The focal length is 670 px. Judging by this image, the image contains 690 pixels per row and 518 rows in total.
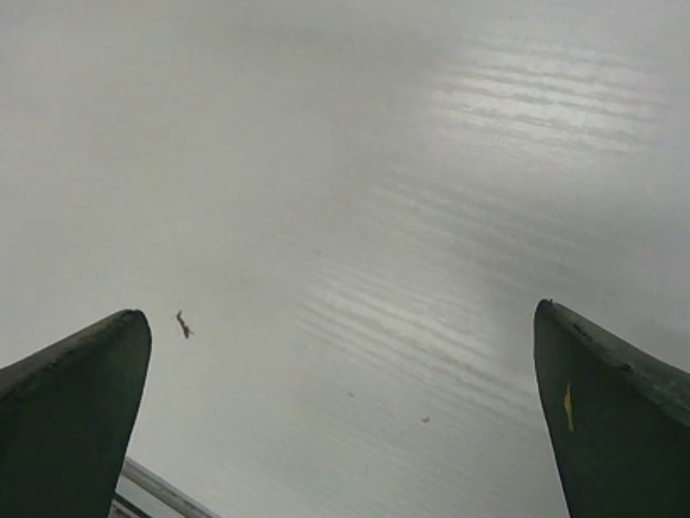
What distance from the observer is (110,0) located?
0.300m

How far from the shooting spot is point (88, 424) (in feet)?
0.387

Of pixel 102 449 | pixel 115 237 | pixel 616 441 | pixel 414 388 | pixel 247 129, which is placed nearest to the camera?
pixel 616 441

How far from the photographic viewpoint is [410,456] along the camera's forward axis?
9.04 inches

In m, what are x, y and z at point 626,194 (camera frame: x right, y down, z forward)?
(0.080, -0.018, 0.187)

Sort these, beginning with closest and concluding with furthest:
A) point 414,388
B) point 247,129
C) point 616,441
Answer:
point 616,441
point 414,388
point 247,129

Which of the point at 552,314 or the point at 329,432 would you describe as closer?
the point at 552,314

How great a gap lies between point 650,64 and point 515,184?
0.166 ft

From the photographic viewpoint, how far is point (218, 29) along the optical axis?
26.6cm

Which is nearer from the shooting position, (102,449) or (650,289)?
(102,449)

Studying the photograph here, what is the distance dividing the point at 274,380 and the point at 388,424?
51 mm

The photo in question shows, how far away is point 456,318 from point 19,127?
0.826 ft

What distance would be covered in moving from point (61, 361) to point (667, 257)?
155 millimetres

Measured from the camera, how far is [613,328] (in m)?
0.192

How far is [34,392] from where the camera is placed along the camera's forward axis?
3.92 inches

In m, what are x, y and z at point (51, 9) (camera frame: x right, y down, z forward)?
(-0.144, -0.122, 0.324)

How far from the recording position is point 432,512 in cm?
22.7

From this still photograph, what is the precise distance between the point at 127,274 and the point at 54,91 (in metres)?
0.101

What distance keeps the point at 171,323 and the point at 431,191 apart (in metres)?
0.132

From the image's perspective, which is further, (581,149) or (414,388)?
(414,388)

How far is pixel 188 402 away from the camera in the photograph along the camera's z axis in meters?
0.285

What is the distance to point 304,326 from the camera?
250 millimetres

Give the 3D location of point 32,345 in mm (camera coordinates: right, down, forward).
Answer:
(-157, 43, 341)
